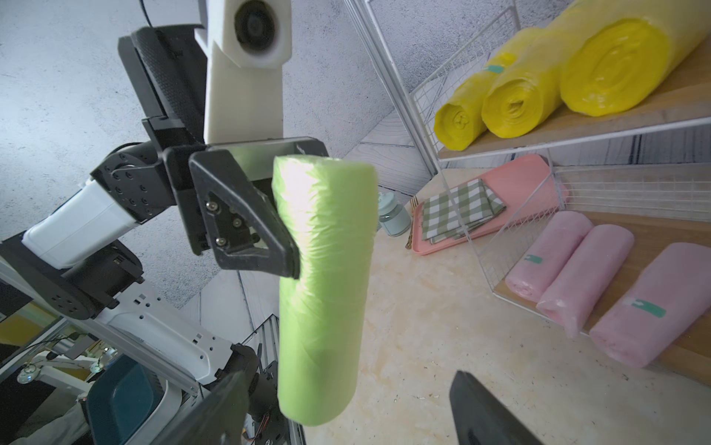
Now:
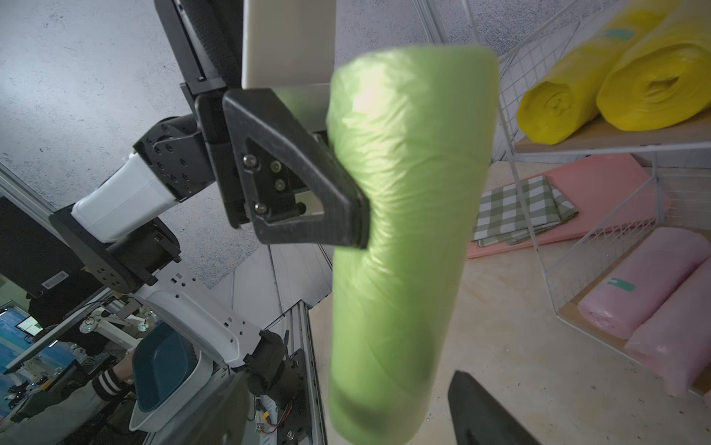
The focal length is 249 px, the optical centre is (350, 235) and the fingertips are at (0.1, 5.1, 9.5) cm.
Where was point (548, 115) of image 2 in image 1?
[456, 128]
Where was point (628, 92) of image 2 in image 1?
[499, 110]
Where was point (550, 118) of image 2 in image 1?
[458, 130]
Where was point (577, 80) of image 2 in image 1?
[468, 102]
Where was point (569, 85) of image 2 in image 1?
[463, 106]
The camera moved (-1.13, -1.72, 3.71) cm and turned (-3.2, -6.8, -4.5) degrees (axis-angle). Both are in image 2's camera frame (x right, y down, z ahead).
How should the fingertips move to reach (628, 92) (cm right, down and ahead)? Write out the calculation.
Match in image 1: (499, 110)
Lens distortion: small
Corrected for the turn = (499, 110) rotated by (3.2, 6.8, 4.5) degrees = (560, 95)
Disparity in x = 560 - 628 = -68 px
Pixels from centre = 560 - 350 = 210 px
Depth = (focal length × move right - pixels from centre × move ahead) / disparity = (249 × (-1.13) - 210 × 3.71) / (-68) = (-281.37 - 779.1) / (-68) = -1060.47 / (-68) = 15.6 cm
Right of the camera ≈ 17.4 cm
Down from the camera ≈ -8.4 cm
From the fingertips = (right, down, depth) - fingertips = (17.4, -8.4, 15.6) - (0.1, 5.1, 9.5) = (17.3, -13.5, 6.1) cm
Between the fingers? no
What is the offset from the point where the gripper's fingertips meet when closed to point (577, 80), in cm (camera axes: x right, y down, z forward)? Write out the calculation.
Match in image 1: (468, 102)
Lens distortion: small
Corrected for the turn = (468, 102) rotated by (3.2, 6.8, 4.5) degrees = (523, 85)
Disparity in x = 523 - 577 = -54 px
Pixels from centre = 523 - 350 = 173 px
Depth = (focal length × move right - pixels from centre × move ahead) / disparity = (249 × (-1.13) - 173 × 3.71) / (-54) = (-281.37 - 641.83) / (-54) = -923.2 / (-54) = 17.1 cm
Right of the camera ≈ 15.6 cm
Down from the camera ≈ -10.0 cm
From the fingertips = (right, down, depth) - fingertips = (15.6, -10.0, 17.1) - (0.1, 5.1, 9.5) = (15.5, -15.1, 7.6) cm
Between the fingers? no
